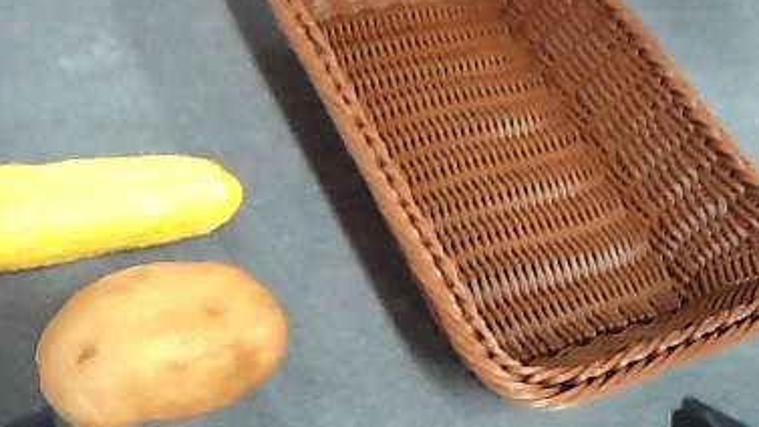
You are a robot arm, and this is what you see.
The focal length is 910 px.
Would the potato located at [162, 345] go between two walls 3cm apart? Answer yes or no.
No
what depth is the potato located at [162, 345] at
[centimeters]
Around 32.7cm
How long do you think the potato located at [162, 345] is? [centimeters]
Around 9.3cm
